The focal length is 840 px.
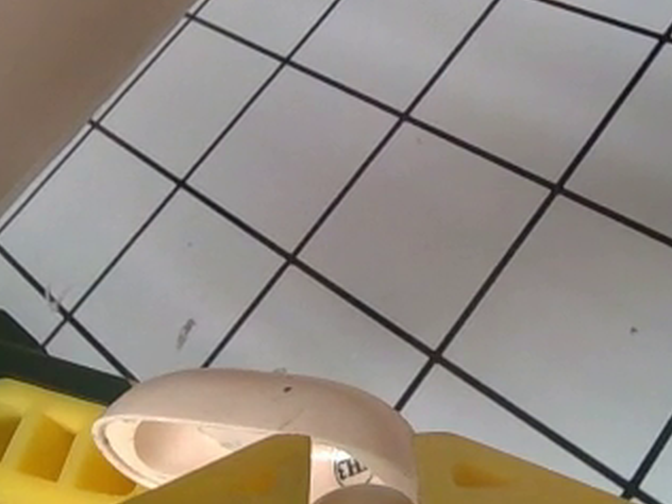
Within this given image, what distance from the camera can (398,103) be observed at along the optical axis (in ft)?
1.535

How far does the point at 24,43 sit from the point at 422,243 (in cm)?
34.3

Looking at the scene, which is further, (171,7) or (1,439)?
(171,7)

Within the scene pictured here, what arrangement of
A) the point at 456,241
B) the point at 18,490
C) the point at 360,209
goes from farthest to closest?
the point at 360,209 → the point at 456,241 → the point at 18,490

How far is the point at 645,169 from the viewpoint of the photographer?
1.282 ft

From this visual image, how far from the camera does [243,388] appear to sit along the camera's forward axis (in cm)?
12.0

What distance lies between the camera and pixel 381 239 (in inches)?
16.95

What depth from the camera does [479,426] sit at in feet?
1.208

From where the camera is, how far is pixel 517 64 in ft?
1.468

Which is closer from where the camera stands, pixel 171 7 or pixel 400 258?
pixel 400 258

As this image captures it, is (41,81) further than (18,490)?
Yes

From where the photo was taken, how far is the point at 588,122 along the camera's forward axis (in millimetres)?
414

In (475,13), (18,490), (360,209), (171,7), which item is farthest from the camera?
(171,7)

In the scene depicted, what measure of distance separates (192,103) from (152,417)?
43.4 cm

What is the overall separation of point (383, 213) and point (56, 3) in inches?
12.35

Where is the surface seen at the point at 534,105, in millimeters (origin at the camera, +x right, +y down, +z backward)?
(104, -77, -432)

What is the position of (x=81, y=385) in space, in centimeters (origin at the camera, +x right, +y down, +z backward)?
(-4.6, 2.4, -15.4)

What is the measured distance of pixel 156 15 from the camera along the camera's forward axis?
1.945 ft

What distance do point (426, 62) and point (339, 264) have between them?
0.131 metres

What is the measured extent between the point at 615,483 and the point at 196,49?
375 mm

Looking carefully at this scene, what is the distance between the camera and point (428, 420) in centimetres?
37.9

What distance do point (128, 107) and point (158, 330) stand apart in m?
0.174

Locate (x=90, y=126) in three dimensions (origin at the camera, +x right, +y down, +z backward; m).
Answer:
(-0.166, -0.085, -0.563)
